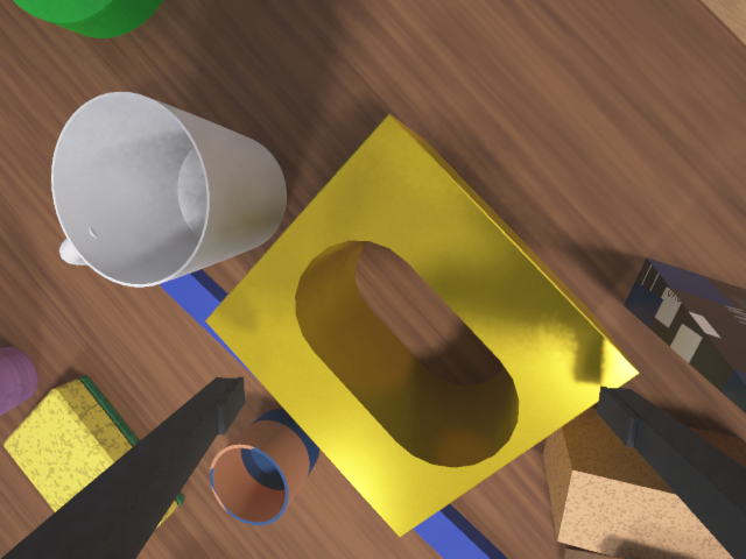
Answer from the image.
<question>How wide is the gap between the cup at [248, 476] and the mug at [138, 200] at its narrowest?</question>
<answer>9 centimeters.</answer>
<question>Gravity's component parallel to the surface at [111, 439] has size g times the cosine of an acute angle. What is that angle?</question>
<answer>0 deg.</answer>
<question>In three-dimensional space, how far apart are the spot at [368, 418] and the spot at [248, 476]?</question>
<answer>13 centimeters.</answer>
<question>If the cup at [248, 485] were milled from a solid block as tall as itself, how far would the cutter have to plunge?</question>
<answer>4 centimeters.</answer>
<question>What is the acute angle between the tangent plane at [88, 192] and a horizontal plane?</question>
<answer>86 deg.</answer>
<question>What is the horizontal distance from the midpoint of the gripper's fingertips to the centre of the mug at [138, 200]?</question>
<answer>14 centimeters.</answer>
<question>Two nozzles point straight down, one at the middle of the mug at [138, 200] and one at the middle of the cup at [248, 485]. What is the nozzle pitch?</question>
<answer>15 centimeters.</answer>
